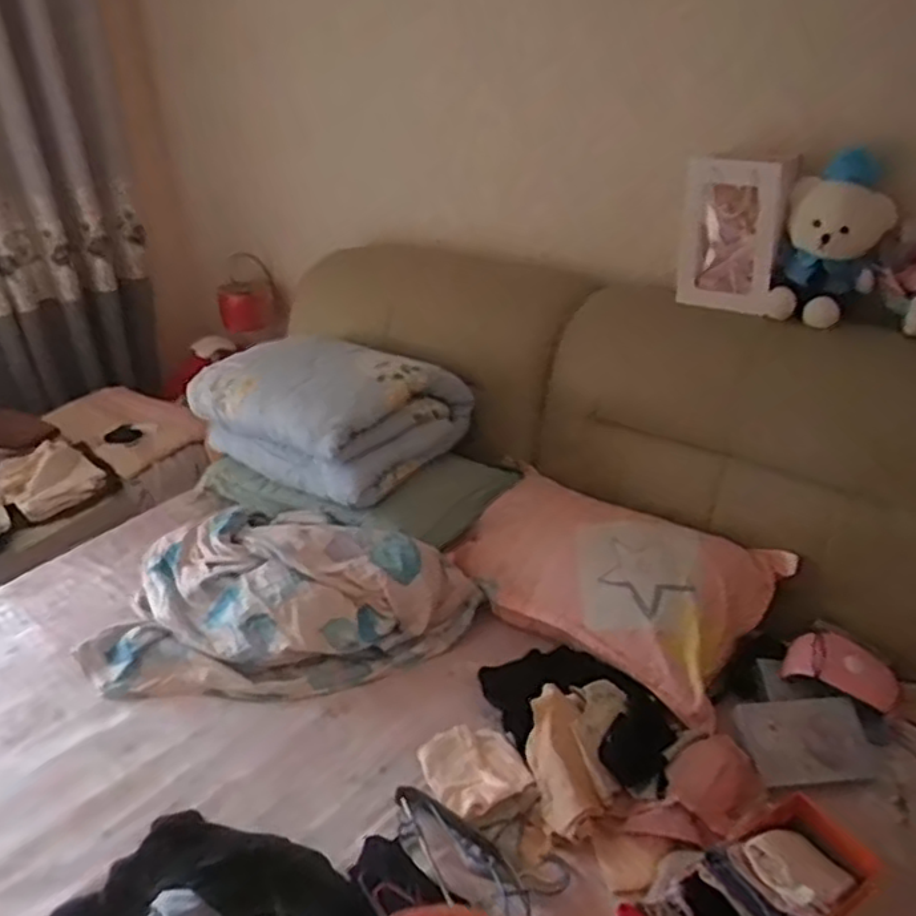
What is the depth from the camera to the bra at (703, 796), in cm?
123.2
